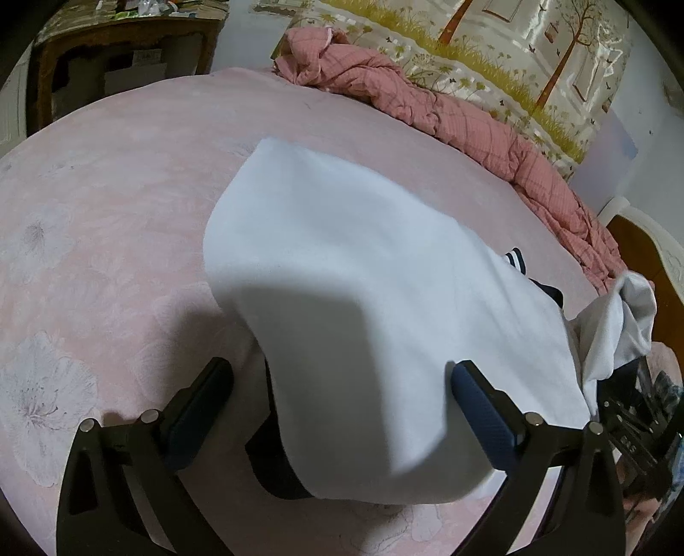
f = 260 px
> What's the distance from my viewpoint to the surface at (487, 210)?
41.5 cm.
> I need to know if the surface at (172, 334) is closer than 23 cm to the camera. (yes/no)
Yes.
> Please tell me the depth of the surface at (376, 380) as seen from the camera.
9.1 cm.
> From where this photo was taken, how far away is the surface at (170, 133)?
20.8 cm.
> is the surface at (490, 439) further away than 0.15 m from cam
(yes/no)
No.
